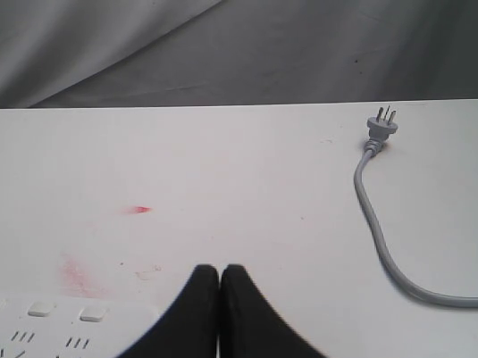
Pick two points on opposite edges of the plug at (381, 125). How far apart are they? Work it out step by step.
Actual size ≈ 5.6 cm
Edge pixels: (365, 145), (394, 110)
Size in the image = √((394 − 365)² + (145 − 110)²) = 45 px
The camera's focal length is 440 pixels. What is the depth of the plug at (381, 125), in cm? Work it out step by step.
Depth = focal length × actual size ÷ size in the image = 440 × 5.6 ÷ 45 = 54.8 cm
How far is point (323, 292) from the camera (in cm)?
34.5
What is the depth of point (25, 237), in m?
0.447
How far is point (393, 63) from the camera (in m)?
1.122
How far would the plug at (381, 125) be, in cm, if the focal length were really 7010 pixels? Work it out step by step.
Depth = focal length × actual size ÷ size in the image = 7010 × 5.6 ÷ 45 = 872.4 cm
